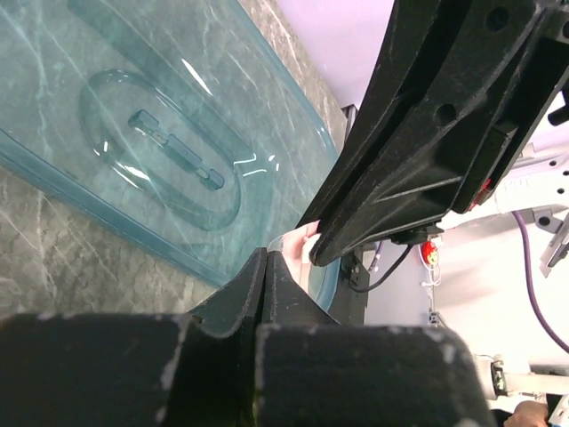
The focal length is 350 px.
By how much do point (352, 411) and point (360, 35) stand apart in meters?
0.710

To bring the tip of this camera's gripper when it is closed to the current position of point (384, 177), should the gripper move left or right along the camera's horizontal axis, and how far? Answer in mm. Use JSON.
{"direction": "right", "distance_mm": 47}

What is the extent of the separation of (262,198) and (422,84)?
0.294 metres

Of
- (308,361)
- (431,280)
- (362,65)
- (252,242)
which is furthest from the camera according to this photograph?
(431,280)

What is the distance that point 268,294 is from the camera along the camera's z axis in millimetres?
96

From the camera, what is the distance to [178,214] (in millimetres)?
316

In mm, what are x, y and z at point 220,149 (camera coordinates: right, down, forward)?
(-68, -72, 380)

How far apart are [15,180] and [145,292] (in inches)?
4.61

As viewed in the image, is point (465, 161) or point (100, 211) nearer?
point (465, 161)

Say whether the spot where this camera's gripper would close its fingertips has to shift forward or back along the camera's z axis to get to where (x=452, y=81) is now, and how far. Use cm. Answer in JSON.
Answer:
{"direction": "back", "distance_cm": 2.3}

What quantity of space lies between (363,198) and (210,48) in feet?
1.110

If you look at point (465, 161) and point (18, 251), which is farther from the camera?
point (18, 251)

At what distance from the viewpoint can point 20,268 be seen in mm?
210

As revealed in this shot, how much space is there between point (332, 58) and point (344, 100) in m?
0.101

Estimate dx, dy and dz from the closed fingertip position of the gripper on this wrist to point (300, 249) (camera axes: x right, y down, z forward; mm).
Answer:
(13, -3, 2)

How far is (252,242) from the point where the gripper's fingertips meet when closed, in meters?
0.245

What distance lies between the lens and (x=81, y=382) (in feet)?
0.097

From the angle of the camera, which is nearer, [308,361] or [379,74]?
[308,361]

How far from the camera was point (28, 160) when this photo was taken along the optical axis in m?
0.157

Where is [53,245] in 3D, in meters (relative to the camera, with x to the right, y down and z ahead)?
(-0.152, 0.019, 0.228)

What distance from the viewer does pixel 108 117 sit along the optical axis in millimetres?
278

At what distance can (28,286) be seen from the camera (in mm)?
212

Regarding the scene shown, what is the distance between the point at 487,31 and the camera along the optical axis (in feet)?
0.378

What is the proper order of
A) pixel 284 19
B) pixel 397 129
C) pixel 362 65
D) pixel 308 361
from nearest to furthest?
pixel 308 361 → pixel 397 129 → pixel 284 19 → pixel 362 65

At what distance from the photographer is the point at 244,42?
0.461 m

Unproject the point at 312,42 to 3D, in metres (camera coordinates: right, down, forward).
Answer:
(0.055, -0.329, 0.655)

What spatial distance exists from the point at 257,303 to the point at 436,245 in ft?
3.508
